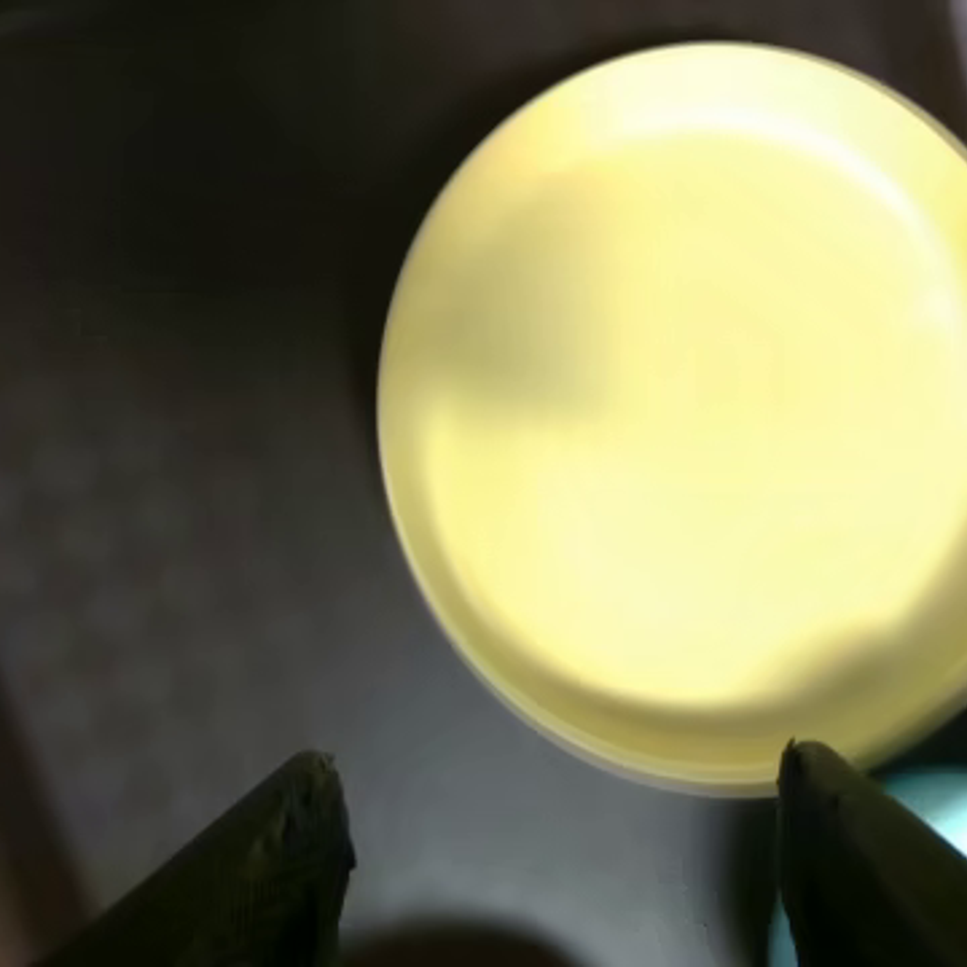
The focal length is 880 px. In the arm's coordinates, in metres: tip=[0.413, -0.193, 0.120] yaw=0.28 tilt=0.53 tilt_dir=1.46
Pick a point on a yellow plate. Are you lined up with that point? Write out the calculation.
Yellow plate: pixel (726, 404)
Spot straight below the gripper: (430, 634)
Error right in the image ≈ 0.076 m
Error up in the image ≈ 0.059 m
Image right, in the arm's axes = (cos(yaw), sin(yaw)) = (cos(0.28), sin(0.28)) = (0.961, 0.276)
Image up, in the arm's axes = (-sin(yaw), cos(yaw)) = (-0.276, 0.961)
Move = error right × image right + error up × image up = 0.076 × (0.961, 0.276) + 0.059 × (-0.276, 0.961) = (0.057, 0.078) m
New position = tip + move = (0.413, -0.193) + (0.057, 0.078) = (0.470, -0.115) m
Distance to move = √(0.057² + 0.078²) = 0.097 m
Lined up (within 0.02 m)? 0.097 ≥ 0.02, so no
